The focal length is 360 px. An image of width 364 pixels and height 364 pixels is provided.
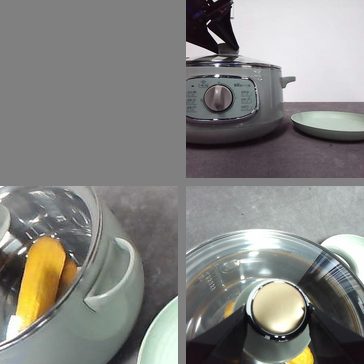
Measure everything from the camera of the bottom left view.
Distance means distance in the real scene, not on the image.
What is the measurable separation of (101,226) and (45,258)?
0.107 meters

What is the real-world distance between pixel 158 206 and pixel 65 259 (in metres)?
0.167

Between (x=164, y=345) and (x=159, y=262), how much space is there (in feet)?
0.414

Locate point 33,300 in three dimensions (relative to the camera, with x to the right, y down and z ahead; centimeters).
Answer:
(-6.1, 2.8, 41.3)

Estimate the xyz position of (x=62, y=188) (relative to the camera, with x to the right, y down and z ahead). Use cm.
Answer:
(-3.1, -10.2, 45.3)

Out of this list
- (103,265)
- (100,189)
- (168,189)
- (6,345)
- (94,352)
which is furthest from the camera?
(100,189)

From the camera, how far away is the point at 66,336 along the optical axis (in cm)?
34.7

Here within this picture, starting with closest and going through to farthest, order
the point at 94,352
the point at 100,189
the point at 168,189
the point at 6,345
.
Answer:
the point at 6,345 → the point at 94,352 → the point at 168,189 → the point at 100,189

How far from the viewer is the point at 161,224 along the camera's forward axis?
1.687 feet

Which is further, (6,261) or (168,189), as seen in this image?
(168,189)

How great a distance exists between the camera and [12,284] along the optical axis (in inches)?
19.60

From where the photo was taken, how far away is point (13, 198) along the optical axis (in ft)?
1.557

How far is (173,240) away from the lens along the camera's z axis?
1.603 feet

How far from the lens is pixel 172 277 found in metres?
0.455

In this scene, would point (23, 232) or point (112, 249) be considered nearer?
point (112, 249)

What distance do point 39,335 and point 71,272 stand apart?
159 millimetres

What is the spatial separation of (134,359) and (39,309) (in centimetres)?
12.4

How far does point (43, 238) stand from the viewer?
0.464 metres

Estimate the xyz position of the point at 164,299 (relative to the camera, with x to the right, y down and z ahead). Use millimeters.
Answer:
(94, 30, 443)

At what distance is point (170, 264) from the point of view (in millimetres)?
469

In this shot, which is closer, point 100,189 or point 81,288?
point 81,288

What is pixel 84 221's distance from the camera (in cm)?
46.4

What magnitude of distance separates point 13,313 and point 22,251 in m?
0.088
